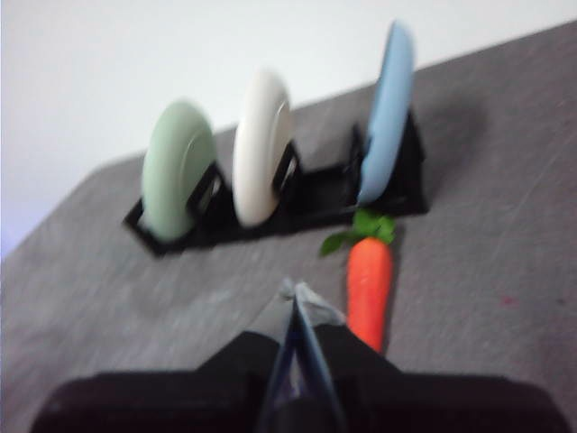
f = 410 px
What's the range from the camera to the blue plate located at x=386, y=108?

Roughly 37.0 cm

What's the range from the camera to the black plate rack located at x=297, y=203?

Roughly 54.3 cm

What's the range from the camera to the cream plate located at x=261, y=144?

Roughly 42.7 cm

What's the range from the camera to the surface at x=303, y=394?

Roughly 10.6 cm

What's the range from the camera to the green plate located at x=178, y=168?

Roughly 49.4 cm

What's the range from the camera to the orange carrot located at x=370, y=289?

Roughly 36.4 cm

